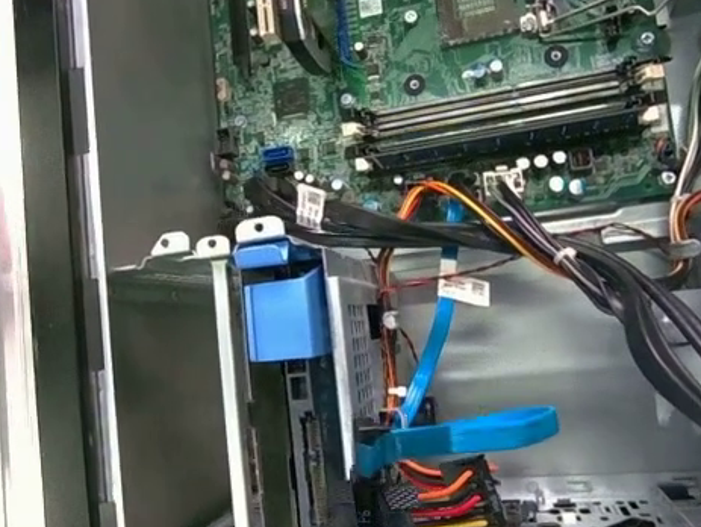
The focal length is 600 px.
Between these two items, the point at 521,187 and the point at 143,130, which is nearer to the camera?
the point at 143,130

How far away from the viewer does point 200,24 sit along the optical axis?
0.361 meters

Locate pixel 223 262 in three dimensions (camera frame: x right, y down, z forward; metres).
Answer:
(-0.045, 0.000, 0.209)

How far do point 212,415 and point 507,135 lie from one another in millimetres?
208

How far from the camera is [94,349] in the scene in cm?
20.3

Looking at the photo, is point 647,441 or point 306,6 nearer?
point 306,6

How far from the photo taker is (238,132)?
0.363 metres

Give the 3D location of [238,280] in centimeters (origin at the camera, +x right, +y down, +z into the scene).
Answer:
(-4.0, 0.6, 21.4)

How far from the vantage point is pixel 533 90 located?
1.039ft

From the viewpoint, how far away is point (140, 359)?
0.827 ft

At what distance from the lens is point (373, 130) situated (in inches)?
13.17

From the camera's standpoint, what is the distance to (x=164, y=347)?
0.276 m

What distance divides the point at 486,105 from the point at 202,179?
159mm

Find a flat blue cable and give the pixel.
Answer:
(453, 438)

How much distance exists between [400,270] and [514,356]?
84mm

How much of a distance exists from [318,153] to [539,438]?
0.222 m

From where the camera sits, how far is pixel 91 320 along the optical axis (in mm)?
204
